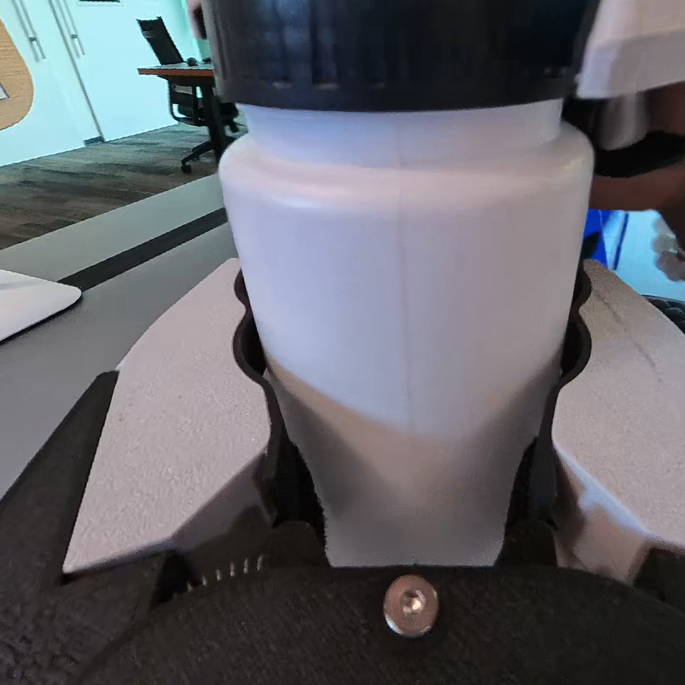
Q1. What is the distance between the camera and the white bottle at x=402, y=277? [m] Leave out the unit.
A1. 0.066

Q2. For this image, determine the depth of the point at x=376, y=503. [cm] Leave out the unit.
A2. 9.7

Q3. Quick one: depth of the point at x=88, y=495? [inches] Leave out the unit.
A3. 2.9

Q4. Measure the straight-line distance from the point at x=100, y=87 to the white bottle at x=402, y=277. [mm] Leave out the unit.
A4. 5627

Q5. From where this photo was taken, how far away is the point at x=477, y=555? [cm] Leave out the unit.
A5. 10.5

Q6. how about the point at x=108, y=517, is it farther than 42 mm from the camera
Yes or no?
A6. yes

